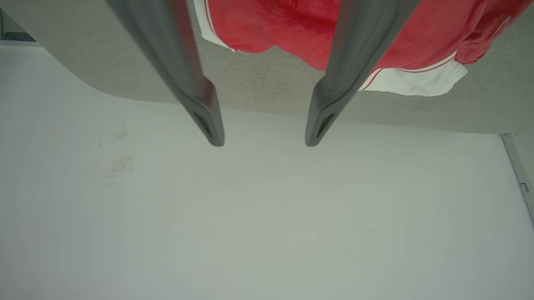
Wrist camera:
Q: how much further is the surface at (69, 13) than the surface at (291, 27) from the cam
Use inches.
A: 2.7 inches
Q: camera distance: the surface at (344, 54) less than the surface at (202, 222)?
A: yes
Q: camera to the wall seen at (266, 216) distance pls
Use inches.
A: 22.1 inches
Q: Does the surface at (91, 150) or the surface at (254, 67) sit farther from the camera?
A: the surface at (91, 150)
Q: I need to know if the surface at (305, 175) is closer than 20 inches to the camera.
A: no
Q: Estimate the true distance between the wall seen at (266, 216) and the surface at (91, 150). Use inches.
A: 21.0 inches
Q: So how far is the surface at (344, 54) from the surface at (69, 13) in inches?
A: 14.5 inches
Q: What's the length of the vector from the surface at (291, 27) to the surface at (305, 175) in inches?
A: 19.1 inches
